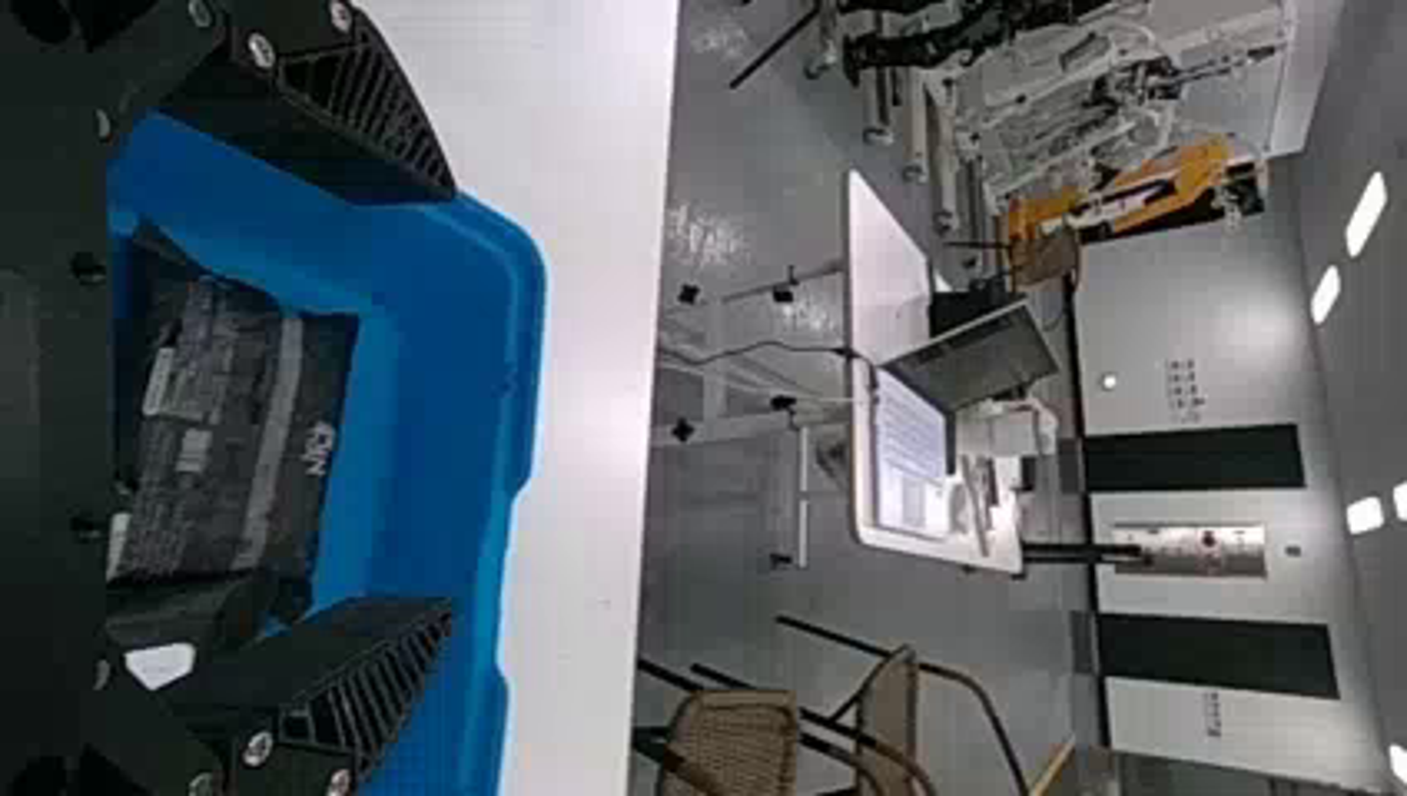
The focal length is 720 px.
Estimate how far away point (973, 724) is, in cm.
436.9
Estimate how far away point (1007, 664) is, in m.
4.93
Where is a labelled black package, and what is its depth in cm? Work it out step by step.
Location: (230, 363)
Edge pixels: (199, 576), (243, 288)
Size in the image = sqrt((243 - 199)**2 + (576 - 288)**2) = 291 px
True size ~ 10.7 cm
Distance from the camera = focal length * true size / size in the image = 720 * 10.7 / 291 = 26.5 cm
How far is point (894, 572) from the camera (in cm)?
318.2
